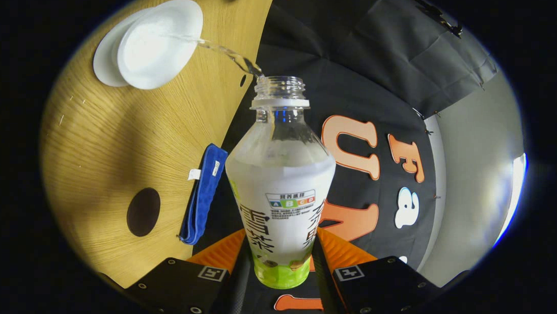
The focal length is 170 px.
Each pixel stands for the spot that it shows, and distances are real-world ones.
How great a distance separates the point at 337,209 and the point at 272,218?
1.551 ft

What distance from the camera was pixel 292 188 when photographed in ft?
0.211

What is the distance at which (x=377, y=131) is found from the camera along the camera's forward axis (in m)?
0.623

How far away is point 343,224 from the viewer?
458 millimetres

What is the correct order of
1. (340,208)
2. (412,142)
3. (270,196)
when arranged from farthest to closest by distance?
(412,142) > (340,208) > (270,196)

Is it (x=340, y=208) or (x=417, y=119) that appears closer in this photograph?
(x=340, y=208)

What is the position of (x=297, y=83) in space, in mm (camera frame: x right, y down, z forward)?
(9, -41, 72)

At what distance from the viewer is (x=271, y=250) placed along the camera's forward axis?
3.40 inches

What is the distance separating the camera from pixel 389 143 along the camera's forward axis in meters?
0.619

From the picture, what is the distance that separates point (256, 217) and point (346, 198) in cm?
49.7

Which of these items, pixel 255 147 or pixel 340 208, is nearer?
pixel 255 147

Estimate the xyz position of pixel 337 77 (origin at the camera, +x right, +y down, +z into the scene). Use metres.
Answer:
(0.247, -0.380, 0.582)

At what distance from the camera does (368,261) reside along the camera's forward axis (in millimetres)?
63

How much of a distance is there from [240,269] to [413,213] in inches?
32.59

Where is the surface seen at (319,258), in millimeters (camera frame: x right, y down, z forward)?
(26, 72, 82)

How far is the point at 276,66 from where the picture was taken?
52.7 cm

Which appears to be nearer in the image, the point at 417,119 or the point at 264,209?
the point at 264,209

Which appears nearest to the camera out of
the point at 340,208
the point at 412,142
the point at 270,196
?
the point at 270,196

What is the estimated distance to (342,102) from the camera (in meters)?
0.602

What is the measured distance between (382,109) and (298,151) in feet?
2.707

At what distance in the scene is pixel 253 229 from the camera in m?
0.083

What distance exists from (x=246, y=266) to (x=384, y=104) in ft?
2.957

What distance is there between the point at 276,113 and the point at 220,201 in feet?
1.493
